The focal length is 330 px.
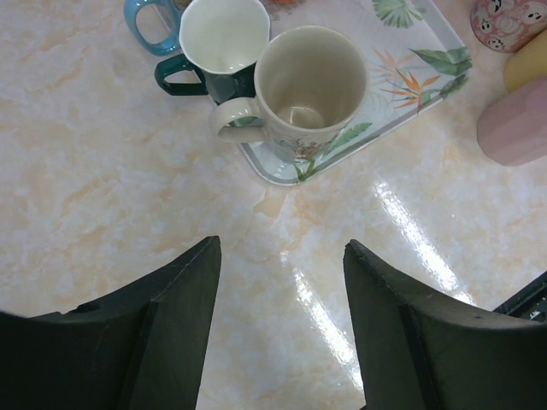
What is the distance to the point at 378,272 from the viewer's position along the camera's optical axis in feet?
0.334

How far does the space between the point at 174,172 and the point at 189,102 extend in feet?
0.295

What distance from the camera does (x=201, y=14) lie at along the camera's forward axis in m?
0.304

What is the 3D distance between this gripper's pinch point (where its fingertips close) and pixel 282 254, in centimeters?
23.8

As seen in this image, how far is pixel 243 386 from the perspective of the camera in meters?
0.361

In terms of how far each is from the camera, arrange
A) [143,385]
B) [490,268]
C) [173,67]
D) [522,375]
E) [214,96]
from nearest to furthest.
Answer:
[522,375] < [143,385] < [173,67] < [214,96] < [490,268]

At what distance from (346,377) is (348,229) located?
0.163m

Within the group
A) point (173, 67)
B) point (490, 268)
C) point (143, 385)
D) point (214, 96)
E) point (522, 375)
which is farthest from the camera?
point (490, 268)

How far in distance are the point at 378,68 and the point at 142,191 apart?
327 millimetres

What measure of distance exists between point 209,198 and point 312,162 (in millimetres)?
128

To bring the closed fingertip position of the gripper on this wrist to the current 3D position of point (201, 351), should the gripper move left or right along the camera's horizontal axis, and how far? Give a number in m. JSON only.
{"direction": "left", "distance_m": 0.029}

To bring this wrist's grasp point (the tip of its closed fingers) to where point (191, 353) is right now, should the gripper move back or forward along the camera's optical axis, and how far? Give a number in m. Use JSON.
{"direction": "back", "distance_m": 0.043}

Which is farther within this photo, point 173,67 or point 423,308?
point 173,67

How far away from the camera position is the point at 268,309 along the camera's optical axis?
14.74 inches

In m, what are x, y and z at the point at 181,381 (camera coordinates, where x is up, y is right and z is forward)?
(-0.051, -0.028, 0.096)

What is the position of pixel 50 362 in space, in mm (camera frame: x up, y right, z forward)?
(-23, -33, 48)

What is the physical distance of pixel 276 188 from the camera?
397 millimetres

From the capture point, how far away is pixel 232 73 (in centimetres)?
28.9

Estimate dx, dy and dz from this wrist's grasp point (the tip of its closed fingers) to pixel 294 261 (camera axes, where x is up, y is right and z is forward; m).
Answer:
(-0.045, 0.018, 0.234)

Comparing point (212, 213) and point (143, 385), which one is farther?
point (212, 213)

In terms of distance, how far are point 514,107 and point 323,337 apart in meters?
0.326

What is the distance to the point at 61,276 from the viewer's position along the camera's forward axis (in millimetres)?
373

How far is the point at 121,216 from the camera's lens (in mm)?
386

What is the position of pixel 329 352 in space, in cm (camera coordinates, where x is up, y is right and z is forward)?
(-16.3, 5.7, 36.9)

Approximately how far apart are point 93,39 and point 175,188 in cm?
22.4

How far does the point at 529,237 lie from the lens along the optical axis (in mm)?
395

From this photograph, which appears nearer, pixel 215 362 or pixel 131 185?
pixel 215 362
